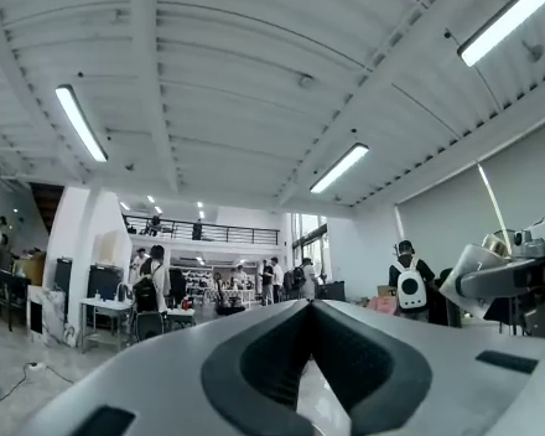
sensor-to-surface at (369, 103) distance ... 1.51 meters
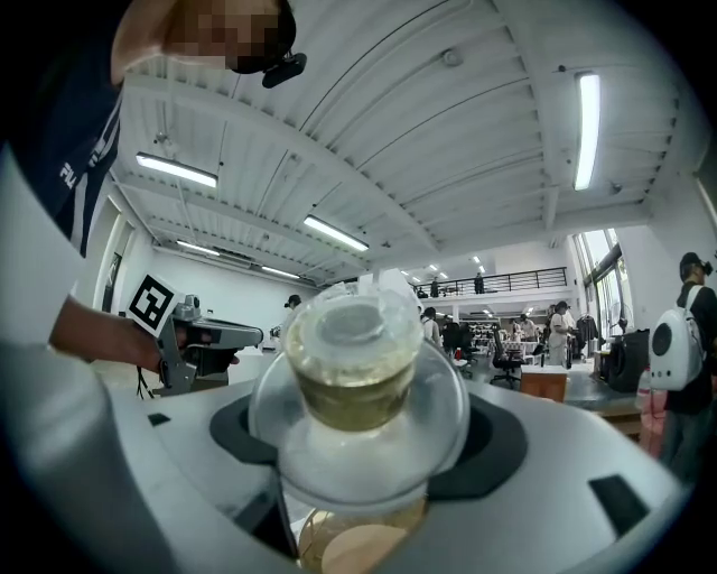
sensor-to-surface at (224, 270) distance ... 4.35 meters
